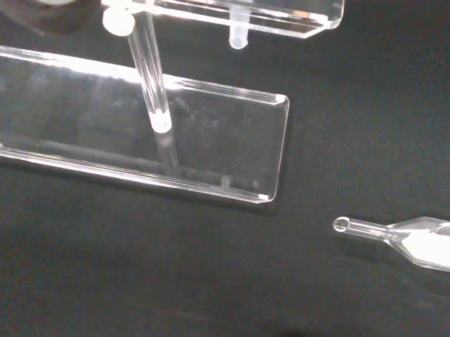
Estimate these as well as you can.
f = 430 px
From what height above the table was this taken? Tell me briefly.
The lens's height over the table is 314 mm.
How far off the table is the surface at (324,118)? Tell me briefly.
The surface at (324,118) is 0 mm above the table.
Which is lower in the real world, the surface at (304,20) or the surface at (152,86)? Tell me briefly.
The one that's lower is the surface at (152,86).
